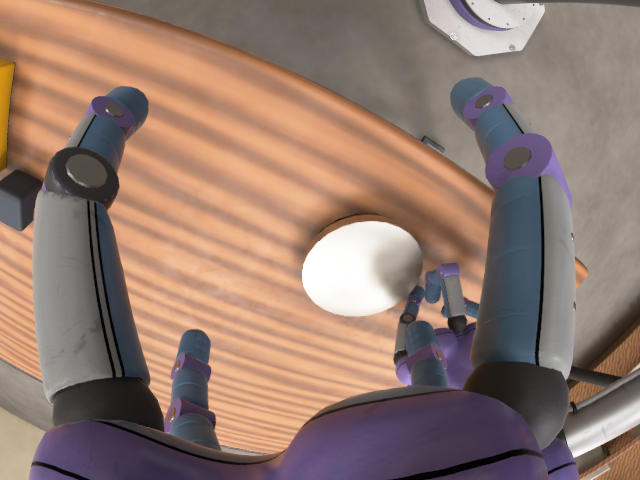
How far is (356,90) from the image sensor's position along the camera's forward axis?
1.03m

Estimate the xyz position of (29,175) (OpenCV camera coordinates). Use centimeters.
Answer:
(-40.6, -9.0, 32.5)

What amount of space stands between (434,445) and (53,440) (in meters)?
0.05

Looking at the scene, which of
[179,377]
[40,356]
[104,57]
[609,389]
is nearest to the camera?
[40,356]

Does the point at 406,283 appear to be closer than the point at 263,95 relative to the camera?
No

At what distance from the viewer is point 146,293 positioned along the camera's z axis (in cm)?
45.9

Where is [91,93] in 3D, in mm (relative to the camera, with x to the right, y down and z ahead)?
(-265, -170, 289)

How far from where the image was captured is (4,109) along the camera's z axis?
0.26 metres

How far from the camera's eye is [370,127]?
0.34 metres

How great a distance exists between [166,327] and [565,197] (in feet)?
1.86

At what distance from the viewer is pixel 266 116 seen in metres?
0.33

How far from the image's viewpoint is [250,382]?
60.4cm

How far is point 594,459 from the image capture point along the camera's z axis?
151.8cm

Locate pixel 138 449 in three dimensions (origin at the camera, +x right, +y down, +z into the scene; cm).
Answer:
(-2.7, 3.1, 3.7)

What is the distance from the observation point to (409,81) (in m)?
1.02

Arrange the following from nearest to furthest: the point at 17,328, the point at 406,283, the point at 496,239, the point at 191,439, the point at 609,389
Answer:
the point at 496,239 < the point at 191,439 < the point at 609,389 < the point at 406,283 < the point at 17,328

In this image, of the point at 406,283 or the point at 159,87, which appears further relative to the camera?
the point at 406,283

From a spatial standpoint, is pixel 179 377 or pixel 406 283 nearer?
pixel 179 377

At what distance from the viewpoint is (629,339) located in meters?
1.76

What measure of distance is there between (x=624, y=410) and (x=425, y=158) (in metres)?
0.35

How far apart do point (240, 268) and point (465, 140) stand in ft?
3.49

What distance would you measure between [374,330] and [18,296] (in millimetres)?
703

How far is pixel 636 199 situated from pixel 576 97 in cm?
96.1
